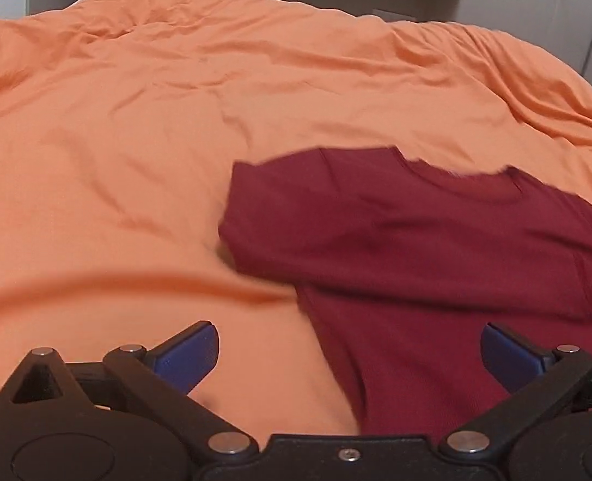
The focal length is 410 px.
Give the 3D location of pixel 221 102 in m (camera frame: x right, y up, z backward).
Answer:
(-0.116, 0.207, -0.589)

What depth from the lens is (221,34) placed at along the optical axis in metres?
0.869

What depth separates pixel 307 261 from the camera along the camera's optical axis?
0.307 meters

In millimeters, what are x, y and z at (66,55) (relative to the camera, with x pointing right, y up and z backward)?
(-474, 359, -664)

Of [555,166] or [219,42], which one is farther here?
[219,42]

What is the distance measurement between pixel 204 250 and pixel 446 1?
173.3 centimetres

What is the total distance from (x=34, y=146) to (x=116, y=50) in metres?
0.438

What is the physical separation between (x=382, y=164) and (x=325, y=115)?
0.143 meters

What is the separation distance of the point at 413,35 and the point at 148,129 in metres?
0.643

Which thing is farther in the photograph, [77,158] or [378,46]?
[378,46]

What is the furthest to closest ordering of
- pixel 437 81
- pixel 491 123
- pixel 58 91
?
pixel 437 81 → pixel 491 123 → pixel 58 91

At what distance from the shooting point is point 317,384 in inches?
8.79

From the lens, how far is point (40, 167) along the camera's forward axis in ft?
1.236

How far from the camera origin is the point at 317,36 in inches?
32.85

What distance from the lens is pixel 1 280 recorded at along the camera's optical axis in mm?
230

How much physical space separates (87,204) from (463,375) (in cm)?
34.4

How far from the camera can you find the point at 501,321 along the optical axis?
0.909 ft

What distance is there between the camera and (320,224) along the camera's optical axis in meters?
0.347

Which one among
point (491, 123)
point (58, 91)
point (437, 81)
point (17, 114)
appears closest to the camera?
point (17, 114)

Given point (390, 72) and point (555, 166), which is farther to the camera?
point (390, 72)

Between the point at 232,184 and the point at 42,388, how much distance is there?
310 mm

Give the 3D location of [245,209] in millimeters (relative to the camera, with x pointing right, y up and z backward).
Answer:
(-43, 26, -350)

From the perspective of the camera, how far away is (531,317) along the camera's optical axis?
281 millimetres
